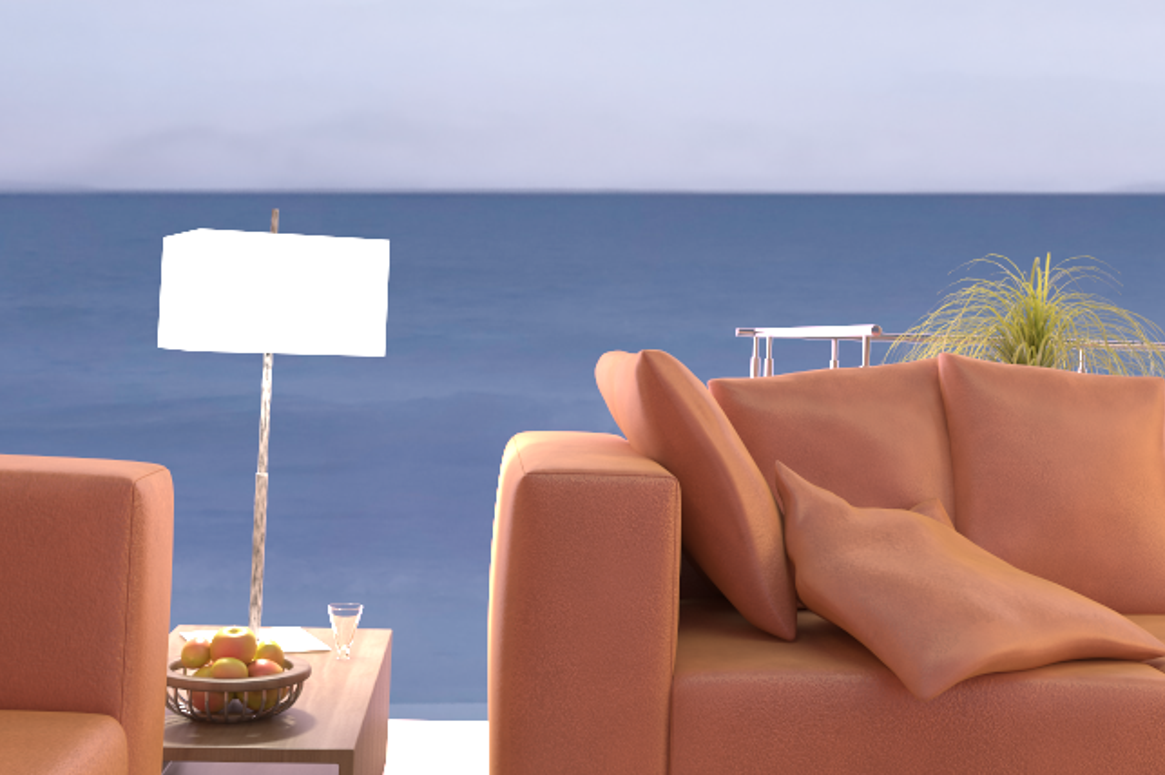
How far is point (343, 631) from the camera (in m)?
2.812
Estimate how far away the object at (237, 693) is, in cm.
240.7
